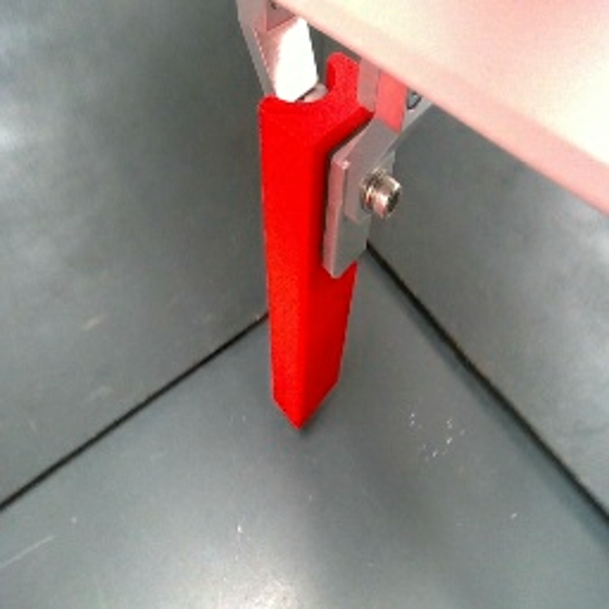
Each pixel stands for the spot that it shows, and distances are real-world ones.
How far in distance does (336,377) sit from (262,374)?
2.33 inches

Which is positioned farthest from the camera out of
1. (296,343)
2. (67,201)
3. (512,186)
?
(512,186)

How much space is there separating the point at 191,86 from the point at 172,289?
4.06 inches

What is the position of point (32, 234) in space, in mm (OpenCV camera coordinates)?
(-157, -32, 218)

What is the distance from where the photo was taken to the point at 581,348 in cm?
22.2

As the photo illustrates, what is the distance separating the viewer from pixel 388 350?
27.5 centimetres

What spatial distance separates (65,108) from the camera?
22.1cm

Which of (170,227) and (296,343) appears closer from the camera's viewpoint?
(296,343)

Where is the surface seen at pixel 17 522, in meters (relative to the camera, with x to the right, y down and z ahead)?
(-0.169, 0.098, 0.224)

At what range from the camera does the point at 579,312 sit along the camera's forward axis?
0.733 ft

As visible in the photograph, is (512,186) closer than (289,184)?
No

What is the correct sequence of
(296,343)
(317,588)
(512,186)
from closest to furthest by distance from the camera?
(296,343), (317,588), (512,186)

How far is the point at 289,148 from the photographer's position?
0.426ft

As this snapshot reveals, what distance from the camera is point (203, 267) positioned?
262 millimetres

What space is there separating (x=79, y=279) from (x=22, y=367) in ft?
0.166

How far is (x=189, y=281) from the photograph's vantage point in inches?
10.18

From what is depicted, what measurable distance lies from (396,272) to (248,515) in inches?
6.86

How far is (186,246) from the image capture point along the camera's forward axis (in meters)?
0.256

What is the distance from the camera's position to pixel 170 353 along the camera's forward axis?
0.841 ft

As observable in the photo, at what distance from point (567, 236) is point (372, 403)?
0.145 meters

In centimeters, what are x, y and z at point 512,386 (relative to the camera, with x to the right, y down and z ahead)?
(14.1, 3.9, 24.2)

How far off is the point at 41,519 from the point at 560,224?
348 millimetres

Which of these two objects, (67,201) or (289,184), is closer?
(289,184)
